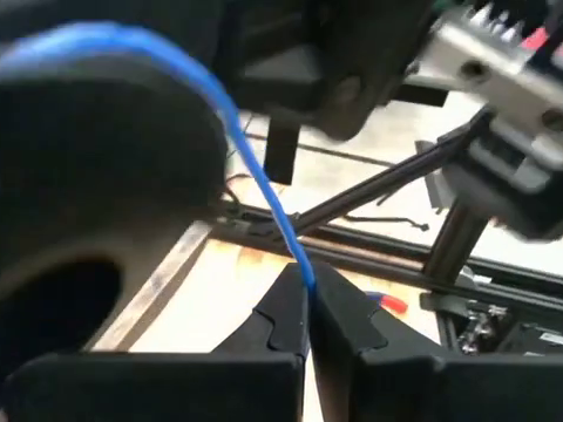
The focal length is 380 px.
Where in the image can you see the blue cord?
(273, 202)

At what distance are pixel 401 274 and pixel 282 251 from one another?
0.160m

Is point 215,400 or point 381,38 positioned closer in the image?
point 215,400

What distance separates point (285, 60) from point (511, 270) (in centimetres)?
56.4

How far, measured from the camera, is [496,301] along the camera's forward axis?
1.633 ft

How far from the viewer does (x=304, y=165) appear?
2.142 m

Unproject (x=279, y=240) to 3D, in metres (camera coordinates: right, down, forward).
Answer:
(-0.003, 0.040, 0.510)

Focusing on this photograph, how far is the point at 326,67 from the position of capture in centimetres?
9.5

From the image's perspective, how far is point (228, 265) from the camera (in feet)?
1.598

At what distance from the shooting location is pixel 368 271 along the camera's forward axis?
0.506 meters

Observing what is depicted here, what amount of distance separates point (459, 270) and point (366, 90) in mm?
439

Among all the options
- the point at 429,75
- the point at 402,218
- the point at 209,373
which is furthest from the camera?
the point at 402,218

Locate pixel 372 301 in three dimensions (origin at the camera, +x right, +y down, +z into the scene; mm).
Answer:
(18, 19, 78)

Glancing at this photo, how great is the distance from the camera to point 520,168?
0.108 metres

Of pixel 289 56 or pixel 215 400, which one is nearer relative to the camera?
pixel 215 400

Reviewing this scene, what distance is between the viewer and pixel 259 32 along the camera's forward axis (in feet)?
0.252

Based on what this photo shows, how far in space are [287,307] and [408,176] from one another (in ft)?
1.265

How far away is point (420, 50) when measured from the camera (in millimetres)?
96
